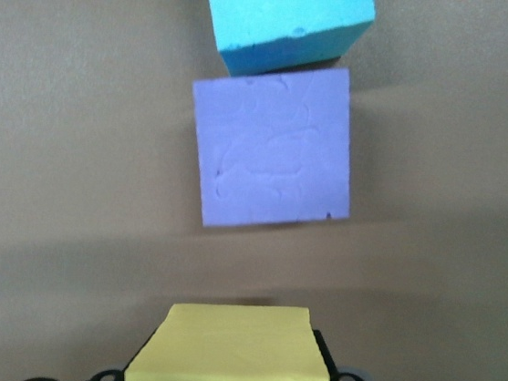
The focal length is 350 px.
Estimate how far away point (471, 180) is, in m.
0.200
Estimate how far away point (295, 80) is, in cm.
13.5
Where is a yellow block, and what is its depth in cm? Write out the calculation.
Location: (223, 371)
Opposite edges: (126, 370), (326, 370)
Size in the image = 326 − 126 = 200 px
Physical size ≈ 6.5 cm
Depth = focal length × physical size / size in the image = 350 × 6.5 / 200 = 11.4 cm
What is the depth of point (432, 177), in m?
0.199
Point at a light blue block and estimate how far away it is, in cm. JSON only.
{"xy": [262, 36], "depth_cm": 13.4}
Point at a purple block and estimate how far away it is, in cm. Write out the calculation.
Location: (272, 131)
Opposite edges: (199, 153), (349, 143)
Size in the image = √((349 − 199)² + (153 − 143)²) = 150 px
Physical size ≈ 6.0 cm
Depth = focal length × physical size / size in the image = 350 × 6.0 / 150 = 14.0 cm
